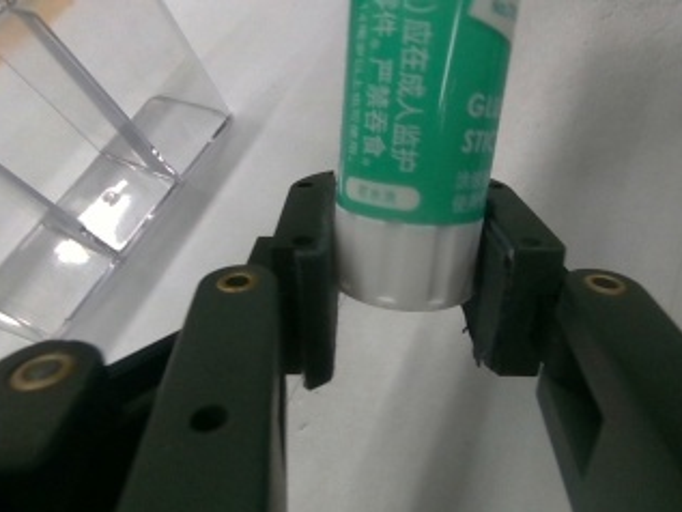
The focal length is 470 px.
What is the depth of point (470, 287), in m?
0.09
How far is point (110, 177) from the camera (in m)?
0.18
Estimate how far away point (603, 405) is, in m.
0.06
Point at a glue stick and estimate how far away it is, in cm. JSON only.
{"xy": [429, 46], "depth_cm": 7.7}
